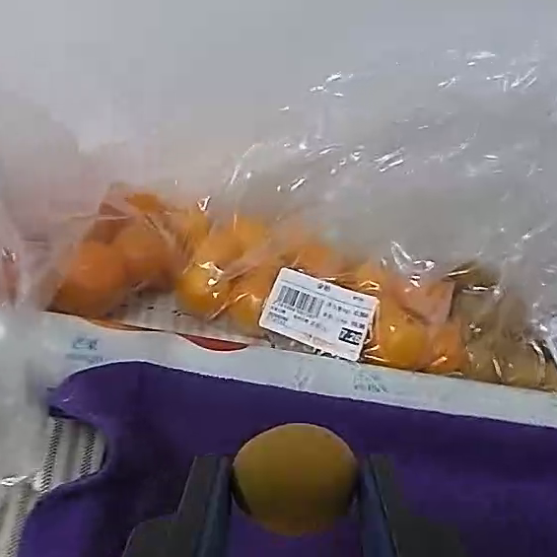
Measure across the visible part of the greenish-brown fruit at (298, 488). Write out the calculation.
Actual size ≈ 2.2 cm
Edges: (288, 424), (305, 532)
Size in the image = sqrt((305 - 288)^2 + (532 - 424)^2) = 109 px
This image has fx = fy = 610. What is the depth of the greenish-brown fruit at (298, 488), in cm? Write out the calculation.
Distance from the camera = focal length * actual size / size in the image = 610 * 2.2 / 109 = 12.3 cm
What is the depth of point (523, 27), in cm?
33.8
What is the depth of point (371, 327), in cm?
32.1
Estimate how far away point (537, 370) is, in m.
0.328
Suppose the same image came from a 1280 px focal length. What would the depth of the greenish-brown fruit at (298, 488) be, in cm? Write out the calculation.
Distance from the camera = focal length * actual size / size in the image = 1280 * 2.2 / 109 = 25.8 cm
